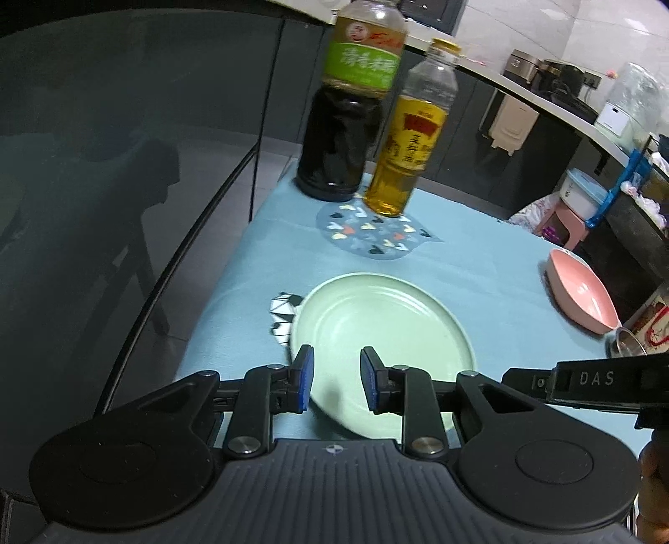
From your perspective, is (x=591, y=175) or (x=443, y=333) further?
(x=591, y=175)

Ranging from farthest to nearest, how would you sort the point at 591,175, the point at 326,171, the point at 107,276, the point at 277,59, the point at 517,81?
the point at 517,81, the point at 591,175, the point at 277,59, the point at 326,171, the point at 107,276

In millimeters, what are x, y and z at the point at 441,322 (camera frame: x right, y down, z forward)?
(87, 33, 242)

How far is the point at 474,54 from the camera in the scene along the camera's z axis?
1405 mm

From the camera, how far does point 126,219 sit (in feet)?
0.78

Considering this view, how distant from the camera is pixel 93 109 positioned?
141 millimetres

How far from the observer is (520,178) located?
4.628 ft

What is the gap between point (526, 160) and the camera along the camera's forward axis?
1.33m

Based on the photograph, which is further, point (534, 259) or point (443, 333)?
point (534, 259)

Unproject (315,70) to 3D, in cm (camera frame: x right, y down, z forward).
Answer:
(-7.9, -92.3, 115.6)

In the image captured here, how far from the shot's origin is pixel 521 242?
42.9cm

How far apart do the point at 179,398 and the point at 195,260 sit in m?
0.41

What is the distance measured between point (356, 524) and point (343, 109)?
32.3 centimetres

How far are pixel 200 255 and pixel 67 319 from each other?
0.994 ft

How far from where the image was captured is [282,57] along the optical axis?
57.9cm

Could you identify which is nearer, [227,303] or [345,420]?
[345,420]

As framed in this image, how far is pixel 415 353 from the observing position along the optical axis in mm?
219

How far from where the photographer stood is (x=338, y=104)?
0.916ft

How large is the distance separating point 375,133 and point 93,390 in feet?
1.26

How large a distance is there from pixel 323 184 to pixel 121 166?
0.704 ft

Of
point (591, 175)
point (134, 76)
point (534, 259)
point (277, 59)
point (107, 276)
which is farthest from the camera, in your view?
point (591, 175)

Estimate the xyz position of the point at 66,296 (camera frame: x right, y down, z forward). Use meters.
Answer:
(-0.198, 0.012, 0.169)

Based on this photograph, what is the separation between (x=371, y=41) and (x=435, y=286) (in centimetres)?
24.5
